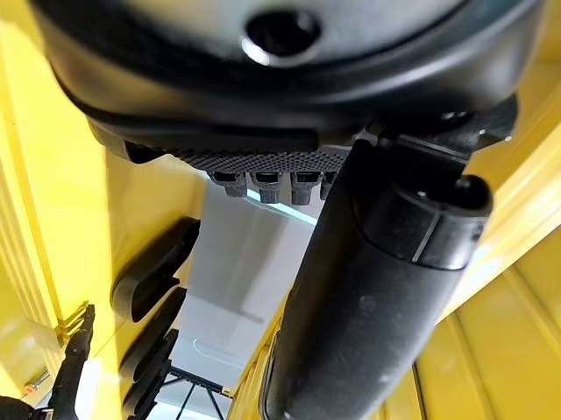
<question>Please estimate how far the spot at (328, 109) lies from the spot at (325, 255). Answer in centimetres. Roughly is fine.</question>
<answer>4 centimetres</answer>
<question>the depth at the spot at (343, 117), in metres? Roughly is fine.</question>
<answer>0.06 metres</answer>
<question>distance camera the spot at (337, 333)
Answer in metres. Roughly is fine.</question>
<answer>0.07 metres</answer>
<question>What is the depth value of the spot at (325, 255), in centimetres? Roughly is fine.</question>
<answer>7 centimetres</answer>
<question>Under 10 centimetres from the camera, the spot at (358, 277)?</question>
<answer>yes</answer>
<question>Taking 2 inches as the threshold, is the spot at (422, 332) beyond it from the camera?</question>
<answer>yes</answer>
